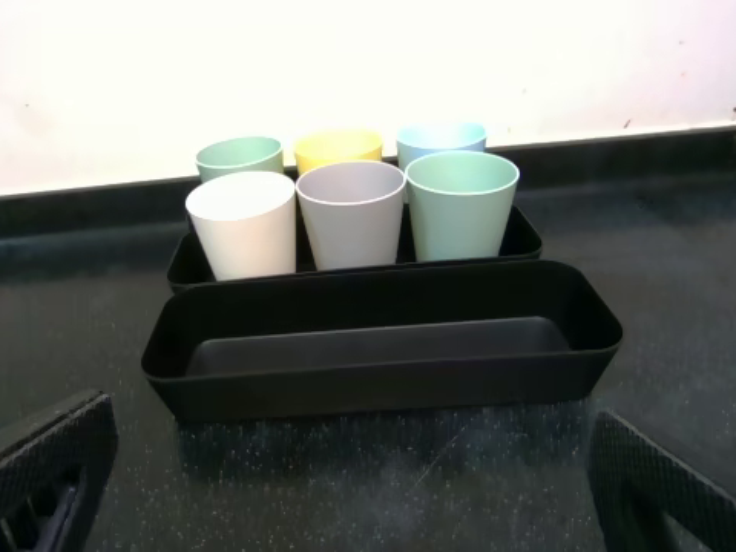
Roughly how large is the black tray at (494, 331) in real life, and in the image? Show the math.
True size: about 27.1 cm
Edge pixels: (145, 352), (620, 327)
Size in the image = sqrt((620 - 145)^2 + (352 - 327)^2) = 476 px
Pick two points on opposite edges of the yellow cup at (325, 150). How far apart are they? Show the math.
True size: about 7.9 cm
Edge pixels: (295, 156), (381, 140)
Size in the image = sqrt((381 - 295)^2 + (156 - 140)^2) = 87 px
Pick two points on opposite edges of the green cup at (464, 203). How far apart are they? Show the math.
True size: about 6.8 cm
Edge pixels: (410, 208), (511, 200)
Size in the image = sqrt((511 - 410)^2 + (208 - 200)^2) = 101 px
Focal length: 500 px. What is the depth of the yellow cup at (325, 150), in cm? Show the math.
Distance = focal length * true size / size in the image = 500 * 7.9 / 87 = 45.4 cm
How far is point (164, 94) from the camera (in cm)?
50.2
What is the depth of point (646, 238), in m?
0.424
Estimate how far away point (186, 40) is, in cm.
47.6
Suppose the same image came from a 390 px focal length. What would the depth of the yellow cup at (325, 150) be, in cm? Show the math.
Distance = focal length * true size / size in the image = 390 * 7.9 / 87 = 35.4 cm
